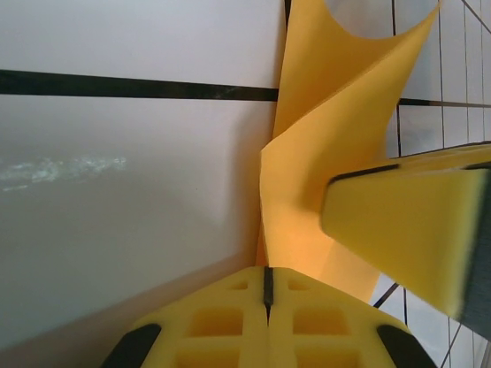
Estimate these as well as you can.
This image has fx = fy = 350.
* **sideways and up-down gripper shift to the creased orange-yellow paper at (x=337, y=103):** Right by 22 mm, up by 39 mm
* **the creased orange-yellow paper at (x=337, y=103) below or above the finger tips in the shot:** Above
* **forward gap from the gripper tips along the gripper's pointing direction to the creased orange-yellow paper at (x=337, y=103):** 38 mm
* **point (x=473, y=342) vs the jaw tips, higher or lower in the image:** Lower
